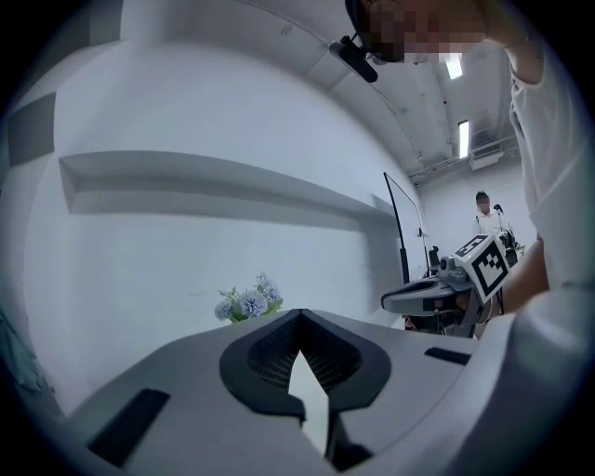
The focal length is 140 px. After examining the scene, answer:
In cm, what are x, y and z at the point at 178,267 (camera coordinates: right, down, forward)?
(-40.9, 10.1, 39.1)

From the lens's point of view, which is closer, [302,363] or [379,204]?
[302,363]

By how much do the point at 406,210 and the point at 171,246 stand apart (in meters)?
1.613

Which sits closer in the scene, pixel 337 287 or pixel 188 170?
pixel 188 170

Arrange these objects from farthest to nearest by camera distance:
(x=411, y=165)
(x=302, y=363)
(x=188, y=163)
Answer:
(x=411, y=165) > (x=302, y=363) > (x=188, y=163)

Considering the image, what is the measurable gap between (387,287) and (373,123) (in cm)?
241.4

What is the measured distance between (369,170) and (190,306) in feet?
5.062

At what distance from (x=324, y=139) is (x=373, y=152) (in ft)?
3.441

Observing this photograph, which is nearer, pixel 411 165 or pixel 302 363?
pixel 302 363

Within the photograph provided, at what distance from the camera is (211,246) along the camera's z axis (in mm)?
472

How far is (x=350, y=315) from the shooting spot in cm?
82.9

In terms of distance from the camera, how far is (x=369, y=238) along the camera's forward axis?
1163 millimetres

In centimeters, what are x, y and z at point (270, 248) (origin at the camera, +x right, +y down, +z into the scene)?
(-12.1, 4.8, 61.1)

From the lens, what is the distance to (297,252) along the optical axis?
69.3 cm

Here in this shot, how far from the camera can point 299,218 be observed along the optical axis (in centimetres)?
74.6

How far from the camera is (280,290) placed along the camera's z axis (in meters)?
0.598

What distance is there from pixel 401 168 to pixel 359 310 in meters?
3.260

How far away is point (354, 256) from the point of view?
971mm

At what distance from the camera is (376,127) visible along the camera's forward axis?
1796 mm

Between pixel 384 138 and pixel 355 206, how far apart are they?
2.249 m

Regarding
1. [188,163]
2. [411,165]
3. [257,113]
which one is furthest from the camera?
[411,165]

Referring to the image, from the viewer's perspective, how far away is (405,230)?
90.7 cm

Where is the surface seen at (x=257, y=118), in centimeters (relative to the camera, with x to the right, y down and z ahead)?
(-18.1, -54.9, 51.7)
